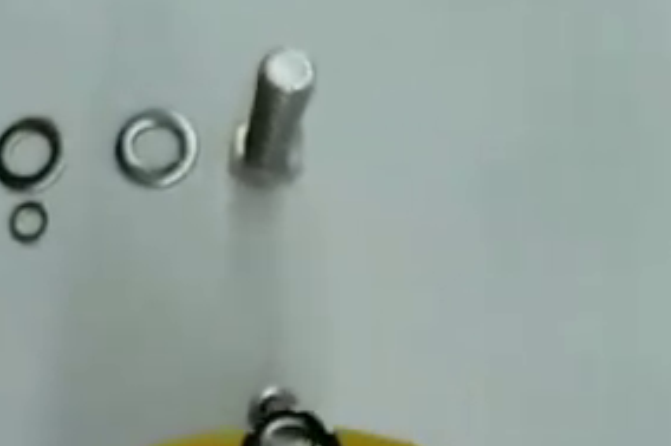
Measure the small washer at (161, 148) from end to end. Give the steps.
Actual size ≈ 3.5 cm
Edge pixels: (116, 148), (197, 148)
Apparent size = 197 - 116 = 81 px
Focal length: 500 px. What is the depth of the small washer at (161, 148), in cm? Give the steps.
Distance = focal length * actual size / apparent size = 500 * 3.5 / 81 = 21.6 cm
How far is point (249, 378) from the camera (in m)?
0.185
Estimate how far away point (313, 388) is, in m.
0.187
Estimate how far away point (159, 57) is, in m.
0.223
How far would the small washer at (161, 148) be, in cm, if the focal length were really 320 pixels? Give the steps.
Distance = focal length * actual size / apparent size = 320 * 3.5 / 81 = 13.8 cm
